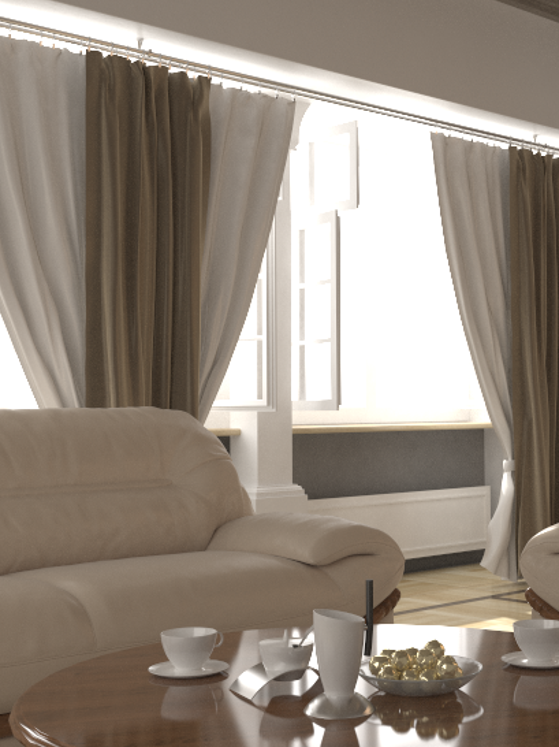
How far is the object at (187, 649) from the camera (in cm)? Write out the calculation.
Edges: (161, 639), (221, 639)
Actual span ≈ 11.5 cm
Apparent span = 221 - 161 = 60 px
Focal length ≈ 1210 px
Depth = focal length × actual span / apparent span = 1210 × 11.5 / 60 = 231.9 cm
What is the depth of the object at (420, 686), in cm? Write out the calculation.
Edges: (361, 678), (481, 668)
Actual span ≈ 21.1 cm
Apparent span = √((481 - 361)² + (678 - 668)²) = 120 px
Depth = focal length × actual span / apparent span = 1210 × 21.1 / 120 = 212.8 cm
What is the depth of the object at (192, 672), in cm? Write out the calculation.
Edges: (148, 670), (228, 668)
Actual span ≈ 15.2 cm
Apparent span = √((228 - 148)² + (670 - 668)²) = 80 px
Depth = focal length × actual span / apparent span = 1210 × 15.2 / 80 = 229.9 cm
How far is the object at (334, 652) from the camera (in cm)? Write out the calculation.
Edges: (340, 610), (338, 720)
Actual span ≈ 18.0 cm
Apparent span = √((340 - 338)² + (720 - 610)²) = 110 px
Depth = focal length × actual span / apparent span = 1210 × 18.0 / 110 = 198.0 cm
